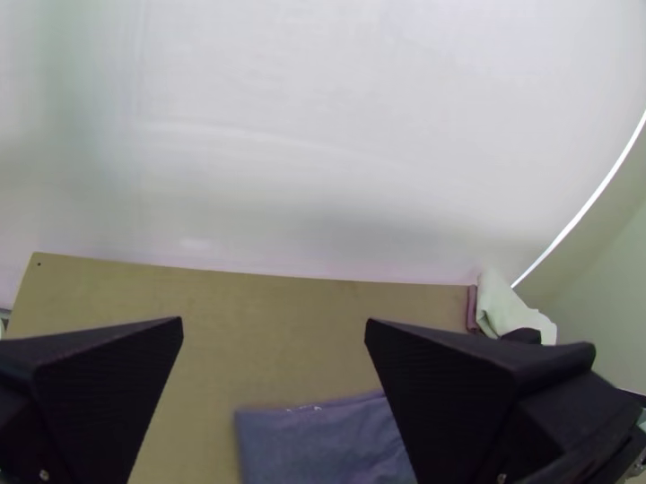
Where along the depth axis is the shirt at [321, 443], counting from the camera (mm)? roughly 372 mm
If you measured from the camera, would pixel [147, 332] or pixel [353, 12] be closer? pixel [147, 332]
When you look at this photo, can you tell me which of the two, pixel [143, 349] or pixel [276, 124], is positioned farther away from the camera that took it? pixel [276, 124]
How far is pixel [251, 171] from where the picture was taken (mm)? roughly 464 mm
Quick sanity check: pixel [146, 278] more than 200 mm out from the camera? (yes/no) yes
Say the depth of pixel [33, 316]. [mm] roughly 305 mm
